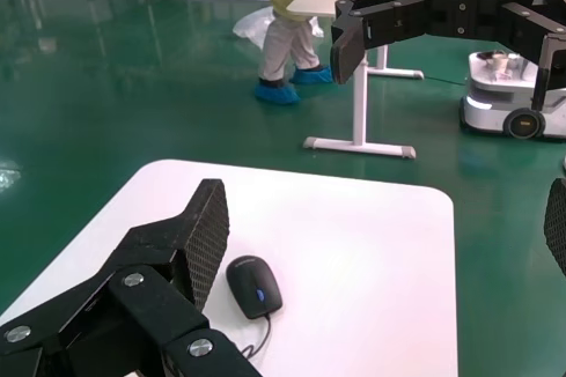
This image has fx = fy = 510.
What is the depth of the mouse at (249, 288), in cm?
66.5
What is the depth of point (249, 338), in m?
0.65
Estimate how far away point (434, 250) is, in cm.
80.2
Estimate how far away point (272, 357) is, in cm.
62.1
